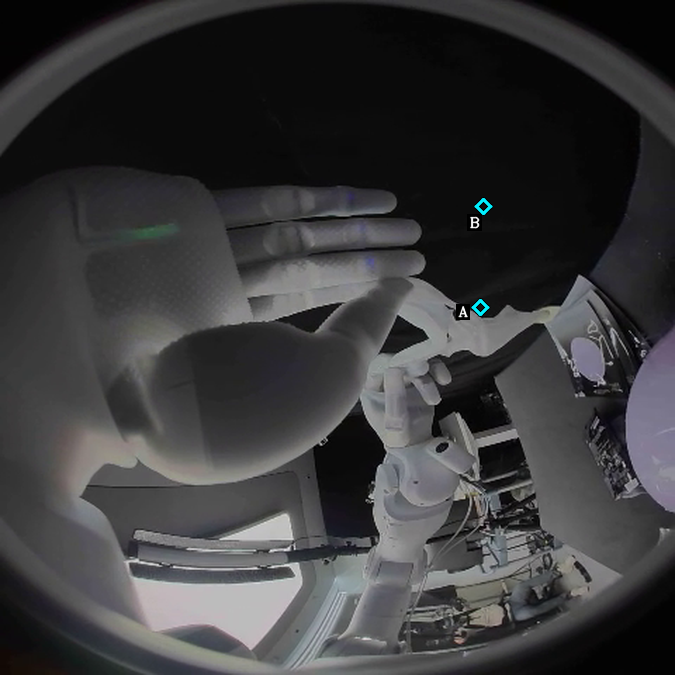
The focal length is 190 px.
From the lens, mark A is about 0.732 metres away.
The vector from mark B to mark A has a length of 0.466 metres.
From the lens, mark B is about 0.367 metres away.
